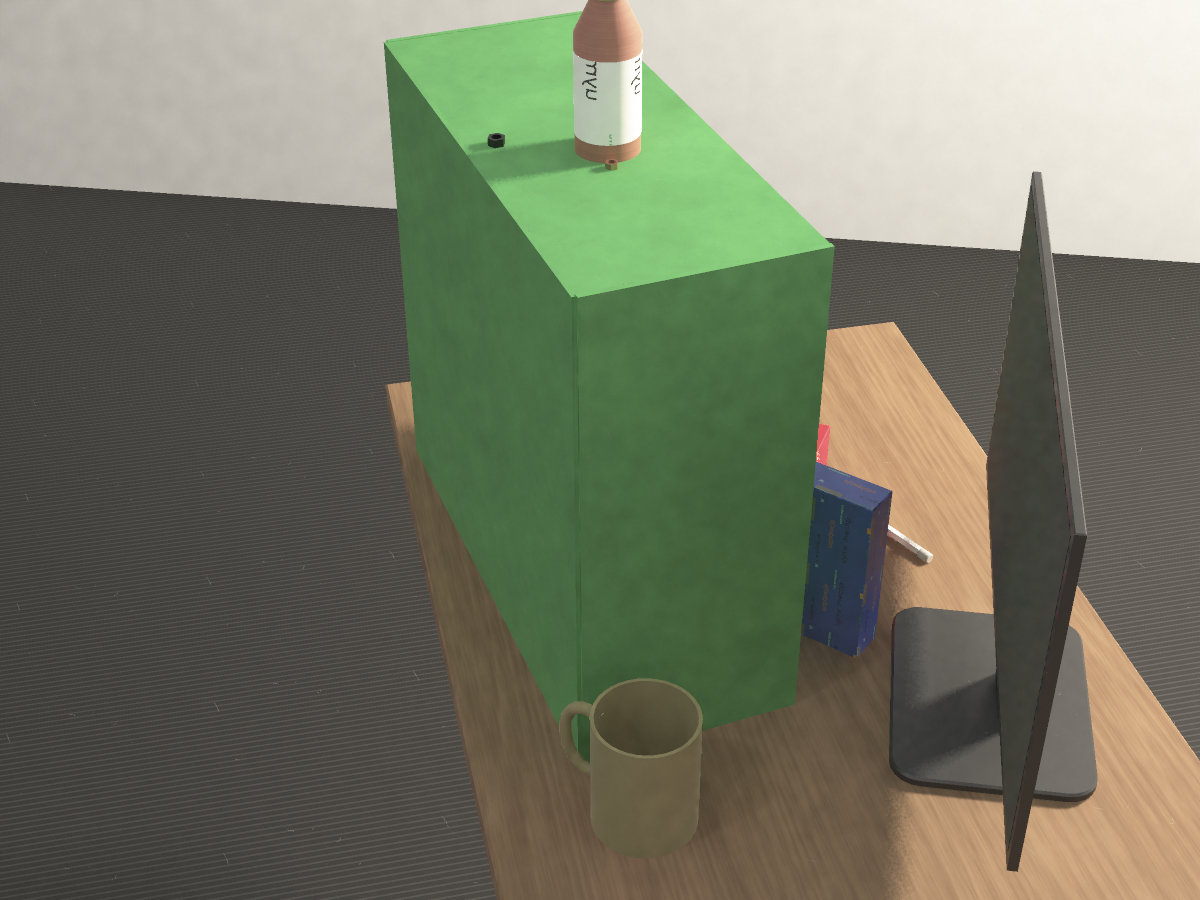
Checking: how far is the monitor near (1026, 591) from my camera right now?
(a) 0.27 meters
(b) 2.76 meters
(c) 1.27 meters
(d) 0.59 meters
c
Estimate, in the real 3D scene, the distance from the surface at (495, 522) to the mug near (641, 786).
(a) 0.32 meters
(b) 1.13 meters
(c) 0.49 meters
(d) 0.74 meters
a
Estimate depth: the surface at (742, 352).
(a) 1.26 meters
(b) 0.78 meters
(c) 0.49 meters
a
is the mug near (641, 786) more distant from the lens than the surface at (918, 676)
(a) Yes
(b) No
b
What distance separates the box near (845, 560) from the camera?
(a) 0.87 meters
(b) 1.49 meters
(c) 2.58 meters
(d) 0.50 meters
b
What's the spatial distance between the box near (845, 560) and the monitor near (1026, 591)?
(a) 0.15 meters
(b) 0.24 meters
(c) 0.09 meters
b
